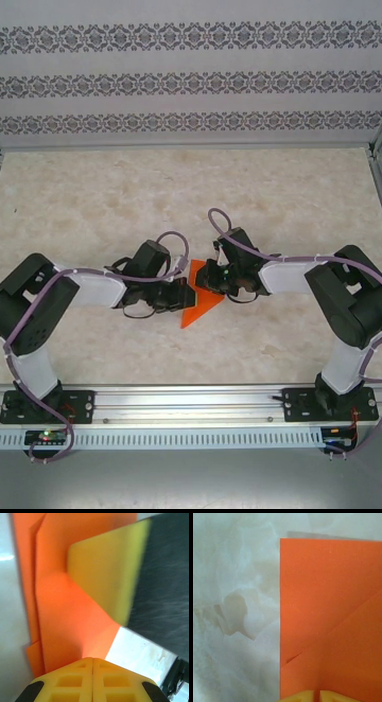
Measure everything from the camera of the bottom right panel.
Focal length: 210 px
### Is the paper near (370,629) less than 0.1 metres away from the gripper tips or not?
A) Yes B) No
A) Yes

